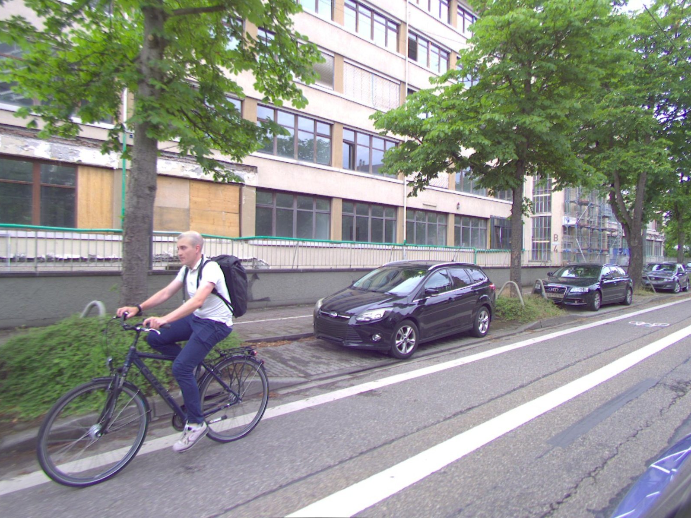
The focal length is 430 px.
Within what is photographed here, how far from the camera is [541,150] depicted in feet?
42.8

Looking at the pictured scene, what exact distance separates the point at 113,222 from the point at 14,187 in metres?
3.37

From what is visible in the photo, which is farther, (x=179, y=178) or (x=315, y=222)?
(x=315, y=222)

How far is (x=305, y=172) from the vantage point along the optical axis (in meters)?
23.0

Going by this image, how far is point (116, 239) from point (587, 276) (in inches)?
669

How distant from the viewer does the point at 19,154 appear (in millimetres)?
14340

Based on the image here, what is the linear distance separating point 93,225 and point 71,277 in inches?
382

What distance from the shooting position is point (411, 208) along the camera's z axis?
29615 mm

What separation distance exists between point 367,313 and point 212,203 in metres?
14.7

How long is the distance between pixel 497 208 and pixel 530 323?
2879 centimetres

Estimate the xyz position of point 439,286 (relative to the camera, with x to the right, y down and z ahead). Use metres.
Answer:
(1.84, 0.52, 8.50)

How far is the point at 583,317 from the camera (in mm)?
11920

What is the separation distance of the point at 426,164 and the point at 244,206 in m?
10.6

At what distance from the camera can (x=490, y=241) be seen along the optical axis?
1440 inches

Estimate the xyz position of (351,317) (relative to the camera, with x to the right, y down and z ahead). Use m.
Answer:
(0.09, 0.89, 6.74)

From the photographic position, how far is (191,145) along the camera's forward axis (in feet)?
18.4

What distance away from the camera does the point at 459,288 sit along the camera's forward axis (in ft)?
26.8

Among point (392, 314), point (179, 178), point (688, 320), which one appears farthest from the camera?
point (179, 178)

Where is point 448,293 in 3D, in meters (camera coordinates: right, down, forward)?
(1.86, 0.60, 7.94)

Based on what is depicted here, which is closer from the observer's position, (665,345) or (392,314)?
(392,314)

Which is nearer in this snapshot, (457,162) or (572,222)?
(457,162)

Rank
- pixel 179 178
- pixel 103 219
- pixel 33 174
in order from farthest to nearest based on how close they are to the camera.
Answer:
pixel 179 178
pixel 103 219
pixel 33 174

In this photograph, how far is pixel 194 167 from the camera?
18.7m
